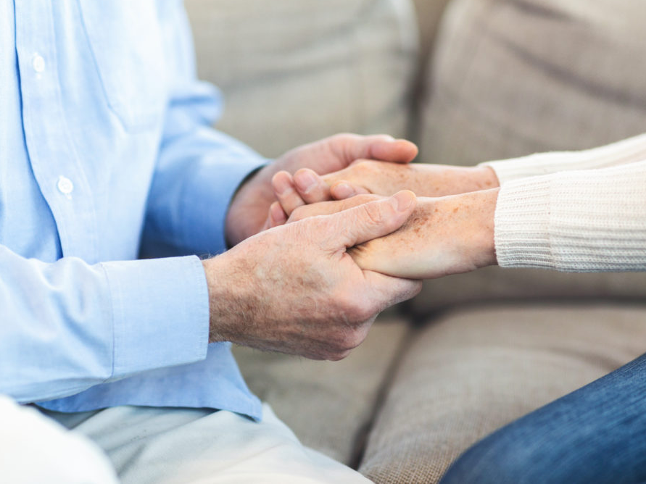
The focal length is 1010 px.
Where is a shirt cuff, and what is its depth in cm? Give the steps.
Position in the image: (158, 313)
Endpoints: (147, 369), (167, 258)
Apparent span = sqrt((167 - 147)**2 + (369 - 258)**2) = 113 px
Actual span ~ 9.7 cm
Depth = focal length * actual span / apparent span = 1010 * 9.7 / 113 = 86.7 cm
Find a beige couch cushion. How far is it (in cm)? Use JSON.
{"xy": [498, 375], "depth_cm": 109.4}
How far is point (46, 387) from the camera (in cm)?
83.0
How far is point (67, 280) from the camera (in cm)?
83.9
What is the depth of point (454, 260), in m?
0.92
